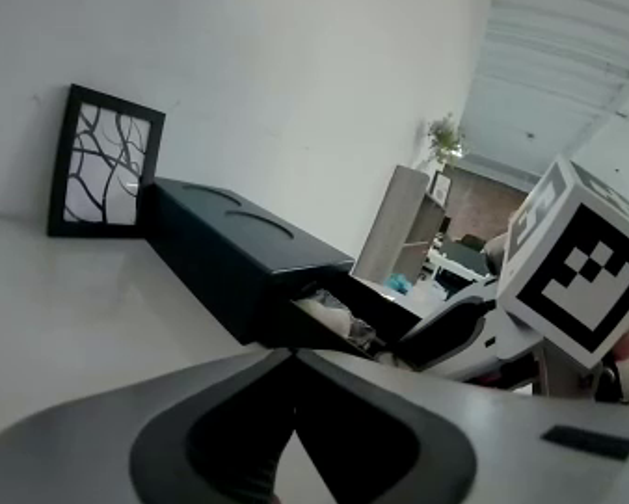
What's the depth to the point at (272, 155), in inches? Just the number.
18.4
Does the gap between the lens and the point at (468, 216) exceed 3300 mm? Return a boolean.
true
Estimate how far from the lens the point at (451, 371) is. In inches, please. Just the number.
6.2
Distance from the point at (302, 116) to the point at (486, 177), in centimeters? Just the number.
533.2
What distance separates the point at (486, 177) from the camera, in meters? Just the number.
4.631
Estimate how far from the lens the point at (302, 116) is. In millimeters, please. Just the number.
480
